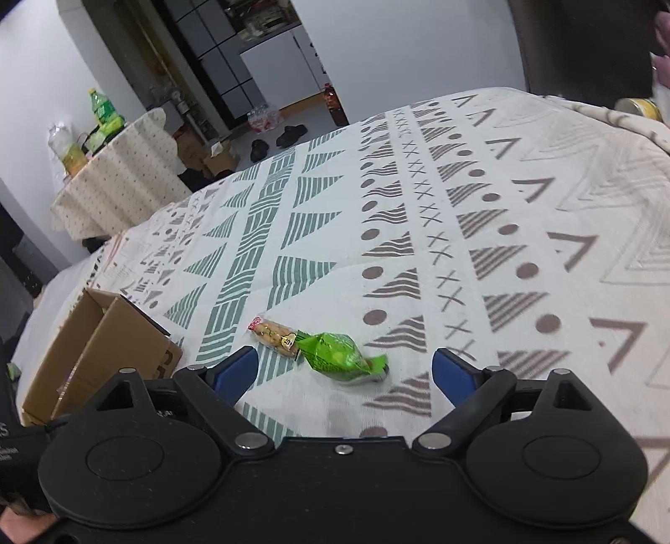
- Compare the depth of pixel (239,383) and pixel (210,405). Which is farther?
- pixel (239,383)
- What distance is pixel (552,273) from the camera at? In inches, please.
- 7.4 inches
- Would you say pixel (395,33) or pixel (546,162) is farther from the camera?
- pixel (395,33)
- Which lies at a shorter distance from the camera: pixel (468,48) or pixel (227,142)?
- pixel (468,48)
- Determine the distance from pixel (552,273) to pixel (227,142). In inches, please.
- 91.0 inches
- What's the straight distance from pixel (239,383) over to pixel (546,162)? In inches, please.
- 12.7 inches
